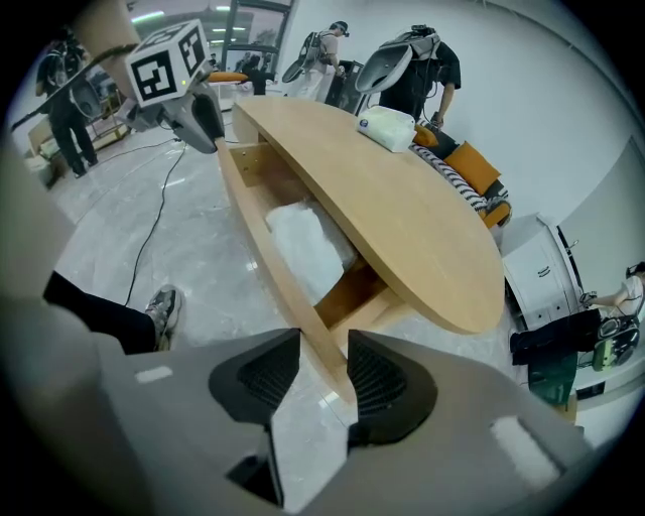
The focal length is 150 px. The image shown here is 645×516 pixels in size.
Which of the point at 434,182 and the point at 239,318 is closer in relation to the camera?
the point at 434,182

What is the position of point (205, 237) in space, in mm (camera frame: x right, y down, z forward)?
(-484, -74, 526)

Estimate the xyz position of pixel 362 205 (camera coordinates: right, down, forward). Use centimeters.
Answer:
(3.9, -5.2, 15.1)

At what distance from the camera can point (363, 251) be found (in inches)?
5.21

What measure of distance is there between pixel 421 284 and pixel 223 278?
1.865 feet

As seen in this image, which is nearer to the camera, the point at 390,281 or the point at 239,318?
the point at 390,281

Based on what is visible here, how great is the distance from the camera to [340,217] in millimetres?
142

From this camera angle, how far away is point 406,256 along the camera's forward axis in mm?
130

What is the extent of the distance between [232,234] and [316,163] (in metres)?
0.541

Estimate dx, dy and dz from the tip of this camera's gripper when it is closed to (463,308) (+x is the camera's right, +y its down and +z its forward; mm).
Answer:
(147, 1, 11)

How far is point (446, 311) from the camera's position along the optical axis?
111mm

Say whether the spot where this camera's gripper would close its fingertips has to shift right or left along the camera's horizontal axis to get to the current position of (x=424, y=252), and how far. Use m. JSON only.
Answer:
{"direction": "right", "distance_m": 0.111}

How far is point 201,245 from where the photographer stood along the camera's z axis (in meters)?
0.506

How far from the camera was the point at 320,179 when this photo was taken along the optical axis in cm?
15.6

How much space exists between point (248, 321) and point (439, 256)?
51.5 cm

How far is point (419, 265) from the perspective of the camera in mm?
128

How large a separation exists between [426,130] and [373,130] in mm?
1526

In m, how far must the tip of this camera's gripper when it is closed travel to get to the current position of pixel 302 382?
0.439

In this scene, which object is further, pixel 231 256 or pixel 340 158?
pixel 231 256

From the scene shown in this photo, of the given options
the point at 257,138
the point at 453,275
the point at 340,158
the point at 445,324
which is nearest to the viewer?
the point at 445,324

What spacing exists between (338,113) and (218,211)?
65.4cm

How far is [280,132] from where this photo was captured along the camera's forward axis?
209mm

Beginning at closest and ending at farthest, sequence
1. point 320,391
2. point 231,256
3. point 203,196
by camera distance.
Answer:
1. point 320,391
2. point 231,256
3. point 203,196

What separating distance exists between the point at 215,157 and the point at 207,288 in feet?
3.100

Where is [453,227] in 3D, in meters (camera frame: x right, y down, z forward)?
(0.205, -0.045, 0.199)

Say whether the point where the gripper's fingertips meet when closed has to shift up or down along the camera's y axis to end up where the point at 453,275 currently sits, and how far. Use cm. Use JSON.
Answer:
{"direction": "up", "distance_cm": 3.1}

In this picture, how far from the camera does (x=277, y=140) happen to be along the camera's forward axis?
189 millimetres
